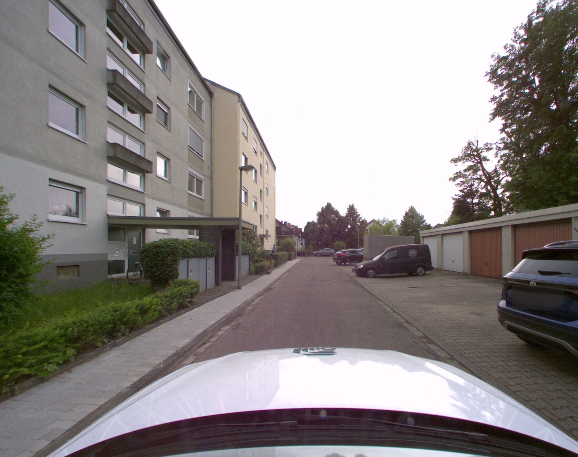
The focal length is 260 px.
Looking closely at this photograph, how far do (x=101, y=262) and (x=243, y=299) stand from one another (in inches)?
242

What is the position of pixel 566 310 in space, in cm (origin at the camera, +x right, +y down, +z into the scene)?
(304, 88, 259)

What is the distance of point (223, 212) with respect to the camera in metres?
20.6

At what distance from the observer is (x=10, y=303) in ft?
13.3

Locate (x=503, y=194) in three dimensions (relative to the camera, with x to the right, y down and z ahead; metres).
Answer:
(21.66, -3.44, 25.29)

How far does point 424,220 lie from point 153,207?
52.3 m

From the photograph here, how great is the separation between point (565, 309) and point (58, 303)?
26.7 feet

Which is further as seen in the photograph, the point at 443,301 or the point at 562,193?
the point at 562,193

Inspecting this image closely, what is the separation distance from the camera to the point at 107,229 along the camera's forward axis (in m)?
10.7

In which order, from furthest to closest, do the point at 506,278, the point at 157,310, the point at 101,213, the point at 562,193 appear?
the point at 562,193 → the point at 101,213 → the point at 157,310 → the point at 506,278

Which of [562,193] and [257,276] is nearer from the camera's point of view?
[257,276]

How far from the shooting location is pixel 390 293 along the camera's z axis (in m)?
8.27

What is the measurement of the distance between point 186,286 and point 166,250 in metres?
1.23

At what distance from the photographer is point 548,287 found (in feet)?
9.37

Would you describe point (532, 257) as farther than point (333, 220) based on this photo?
No

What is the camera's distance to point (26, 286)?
4300 millimetres

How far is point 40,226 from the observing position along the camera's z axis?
4724 mm

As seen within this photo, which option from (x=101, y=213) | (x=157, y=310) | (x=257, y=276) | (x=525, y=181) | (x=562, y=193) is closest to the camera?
(x=157, y=310)

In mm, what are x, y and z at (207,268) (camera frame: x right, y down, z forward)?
(-2765, 1384, 9271)

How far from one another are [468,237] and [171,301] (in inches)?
542

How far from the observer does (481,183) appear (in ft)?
82.9

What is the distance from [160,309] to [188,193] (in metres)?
13.3

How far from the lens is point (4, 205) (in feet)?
12.5
